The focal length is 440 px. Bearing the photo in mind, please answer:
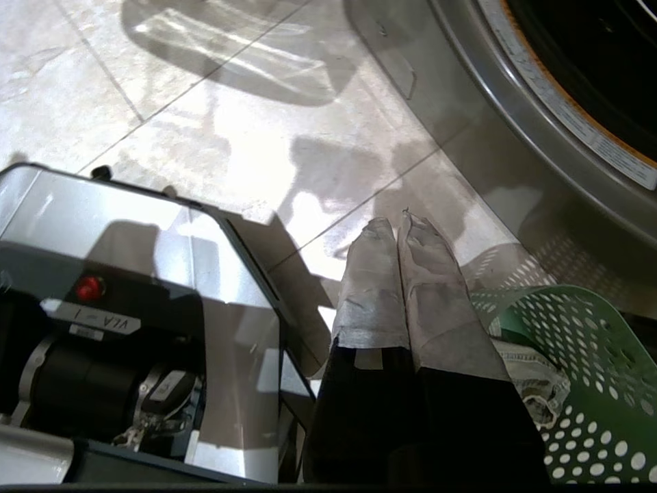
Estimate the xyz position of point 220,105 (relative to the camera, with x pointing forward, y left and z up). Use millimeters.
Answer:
(784, 187, 246)

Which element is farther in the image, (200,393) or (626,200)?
(200,393)

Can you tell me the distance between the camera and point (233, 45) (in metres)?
0.784

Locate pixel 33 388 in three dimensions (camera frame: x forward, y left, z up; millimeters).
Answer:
(587, 376, -181)

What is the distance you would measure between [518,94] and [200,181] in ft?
1.770

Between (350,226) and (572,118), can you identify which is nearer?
(572,118)

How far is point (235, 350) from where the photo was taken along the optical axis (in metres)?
0.526

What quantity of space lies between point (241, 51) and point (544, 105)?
1.790ft

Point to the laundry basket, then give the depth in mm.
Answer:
(593, 383), 591 mm

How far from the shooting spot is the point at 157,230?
20.81 inches

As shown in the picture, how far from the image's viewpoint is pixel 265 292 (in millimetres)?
538

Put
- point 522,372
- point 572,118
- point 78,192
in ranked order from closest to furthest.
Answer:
point 572,118 < point 78,192 < point 522,372

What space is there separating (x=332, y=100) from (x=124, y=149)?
1.220 ft

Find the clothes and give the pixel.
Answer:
(535,383)

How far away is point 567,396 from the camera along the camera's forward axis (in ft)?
2.118

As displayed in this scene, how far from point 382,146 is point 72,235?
1.578 feet

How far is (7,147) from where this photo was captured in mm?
808

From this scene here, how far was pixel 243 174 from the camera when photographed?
78.0cm

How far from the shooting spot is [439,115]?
64.0 cm
